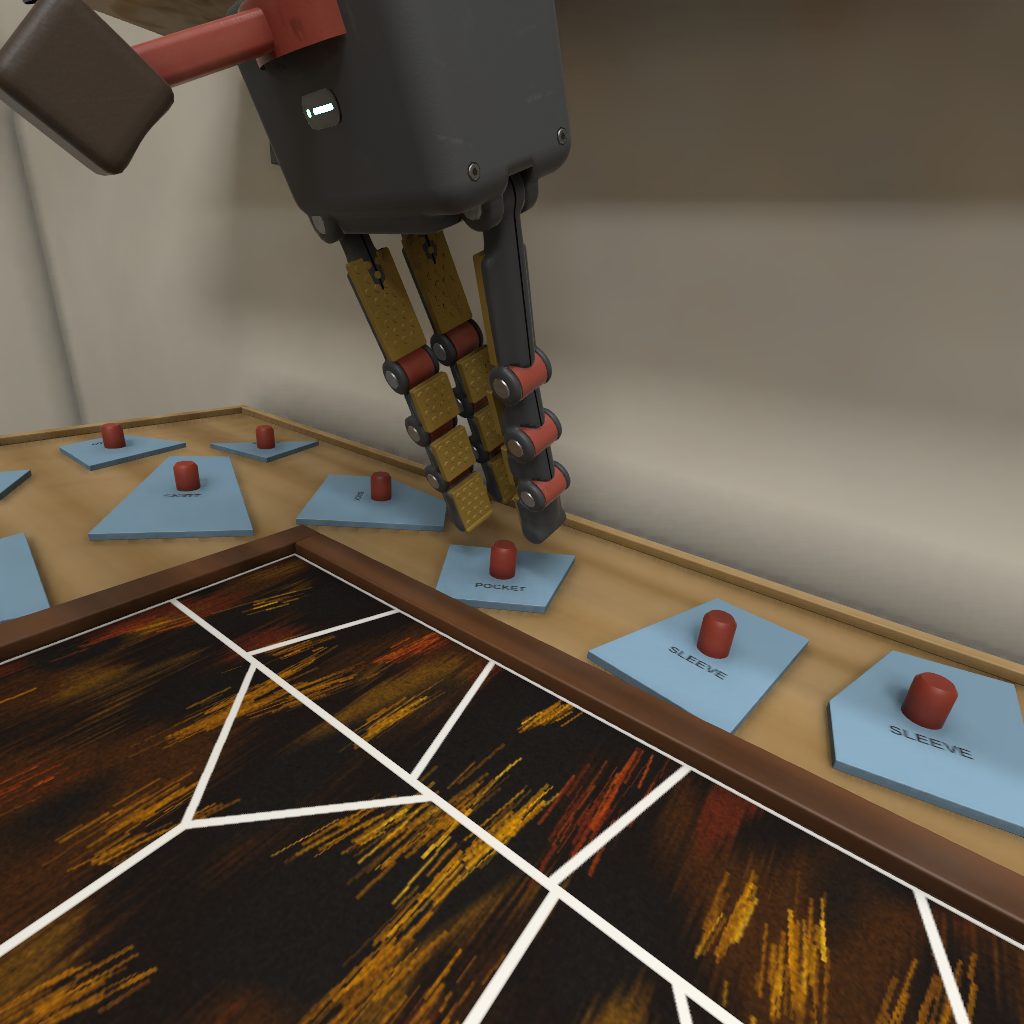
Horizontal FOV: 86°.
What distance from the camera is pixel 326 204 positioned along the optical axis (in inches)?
6.92

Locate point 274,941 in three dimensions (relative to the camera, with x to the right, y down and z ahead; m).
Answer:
(-0.048, 0.086, 0.110)

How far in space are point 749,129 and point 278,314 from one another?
1.397ft

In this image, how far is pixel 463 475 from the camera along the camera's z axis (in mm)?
257

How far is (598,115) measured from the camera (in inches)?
12.02

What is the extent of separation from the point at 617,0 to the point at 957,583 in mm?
343

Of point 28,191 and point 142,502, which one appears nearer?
point 142,502

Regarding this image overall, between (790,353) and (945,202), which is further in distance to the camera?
(790,353)

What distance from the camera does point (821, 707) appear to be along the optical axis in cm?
20.6

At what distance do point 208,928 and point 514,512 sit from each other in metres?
0.27

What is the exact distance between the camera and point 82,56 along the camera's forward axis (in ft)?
0.36

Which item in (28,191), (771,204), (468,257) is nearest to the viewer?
(771,204)

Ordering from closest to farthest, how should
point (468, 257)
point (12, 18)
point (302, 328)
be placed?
1. point (468, 257)
2. point (302, 328)
3. point (12, 18)

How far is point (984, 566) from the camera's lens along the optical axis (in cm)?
25.9

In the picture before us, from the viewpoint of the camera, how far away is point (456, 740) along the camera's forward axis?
16.1cm

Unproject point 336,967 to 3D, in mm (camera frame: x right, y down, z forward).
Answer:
(-34, 89, 106)

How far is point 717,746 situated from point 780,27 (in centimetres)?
31.0

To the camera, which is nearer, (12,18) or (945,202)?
(945,202)

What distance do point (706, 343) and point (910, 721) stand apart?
0.20 m

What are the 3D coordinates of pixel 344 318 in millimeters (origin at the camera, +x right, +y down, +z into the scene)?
(-145, -167, 471)

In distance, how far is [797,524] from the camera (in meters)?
0.30

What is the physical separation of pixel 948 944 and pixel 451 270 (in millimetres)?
250

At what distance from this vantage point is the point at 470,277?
38.4 centimetres
